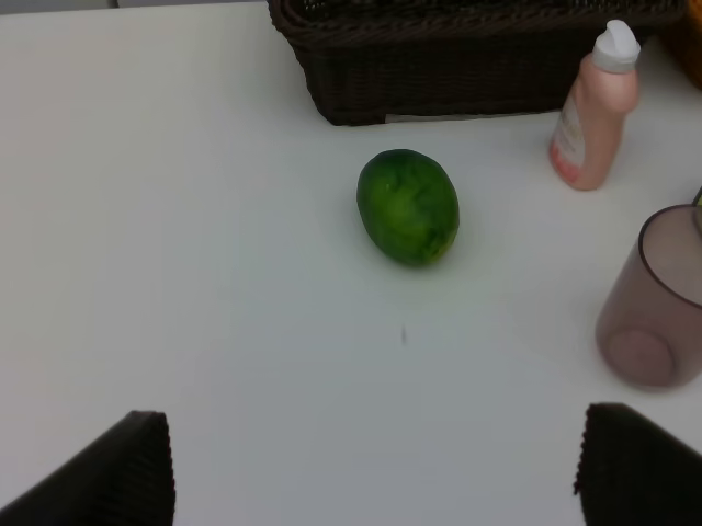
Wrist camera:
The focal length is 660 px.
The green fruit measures 6 centimetres across.
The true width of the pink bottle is 4 centimetres.
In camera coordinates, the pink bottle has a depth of 44 centimetres.
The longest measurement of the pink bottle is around 12 centimetres.
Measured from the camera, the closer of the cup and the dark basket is the cup.
